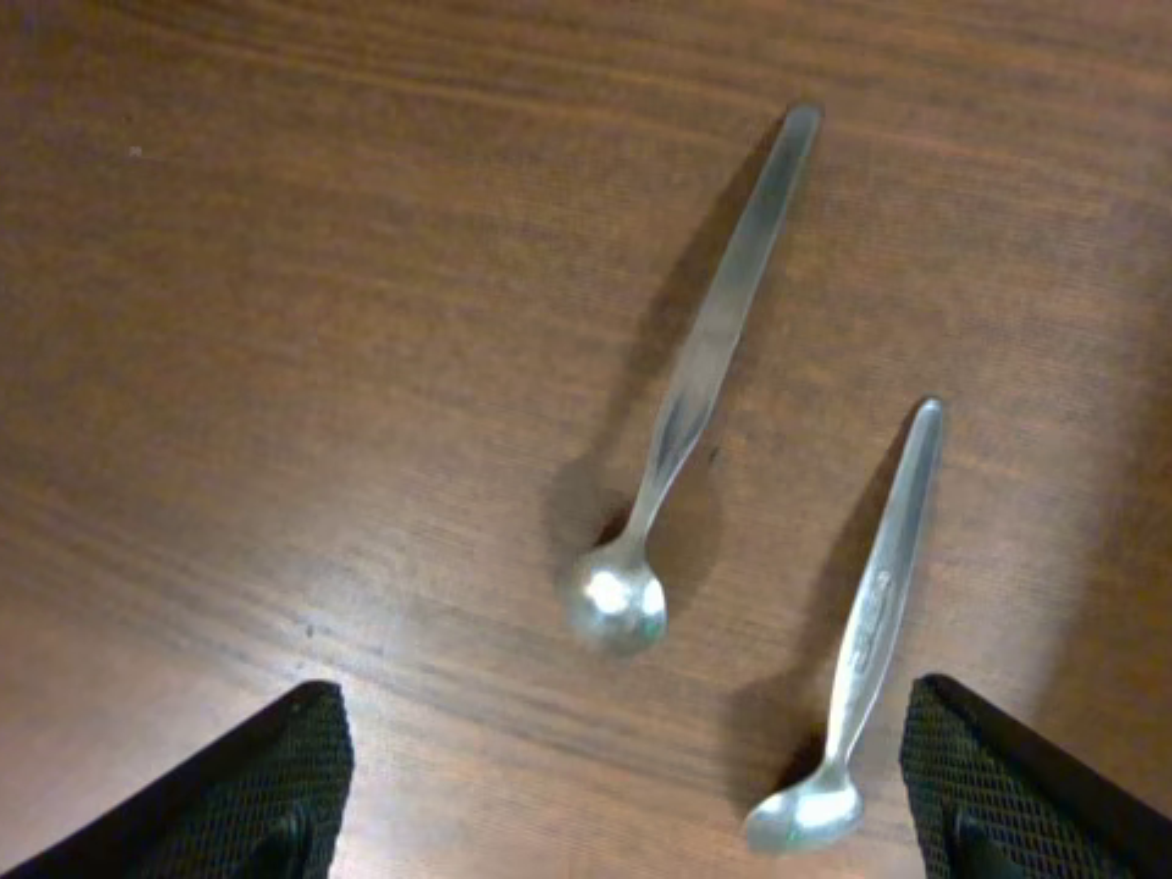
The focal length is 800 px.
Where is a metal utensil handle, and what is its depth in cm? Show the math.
Position in the image: (687, 411)
Endpoints: (640, 533), (799, 105)
Size in pixels = √((799 - 640)² + (533 - 105)²) = 457 px
True size ≈ 10.1 cm
Distance = focal length · true size / size in pixels = 800 · 10.1 / 457 = 17.7 cm
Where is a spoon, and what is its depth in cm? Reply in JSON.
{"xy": [806, 816], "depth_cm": 20.1}
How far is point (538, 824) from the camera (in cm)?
23.1
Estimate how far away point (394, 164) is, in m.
0.182
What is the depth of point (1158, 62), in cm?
14.7
